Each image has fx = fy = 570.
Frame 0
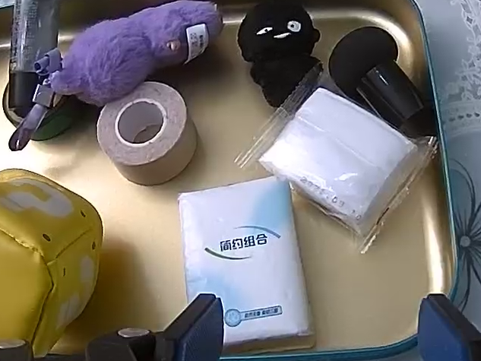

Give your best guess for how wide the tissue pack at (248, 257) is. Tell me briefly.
About 5.3 cm, judging by the image.
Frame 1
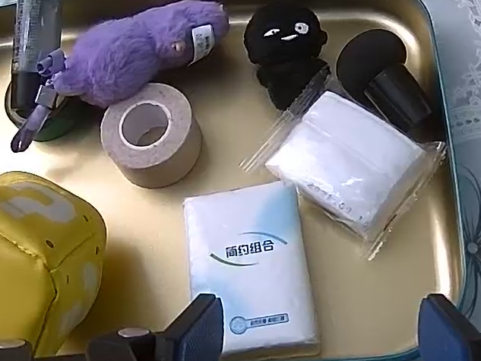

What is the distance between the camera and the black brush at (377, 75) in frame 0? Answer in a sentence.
The camera is 28.6 cm from the black brush at (377, 75) in frame 0.
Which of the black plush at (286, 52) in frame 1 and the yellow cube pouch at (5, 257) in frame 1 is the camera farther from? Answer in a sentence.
The black plush, it's more distant.
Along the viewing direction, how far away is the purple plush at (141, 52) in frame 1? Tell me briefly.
Depth: 27.8 cm.
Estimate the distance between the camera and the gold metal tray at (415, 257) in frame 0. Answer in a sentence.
The gold metal tray at (415, 257) in frame 0 sits about 27.2 cm away.
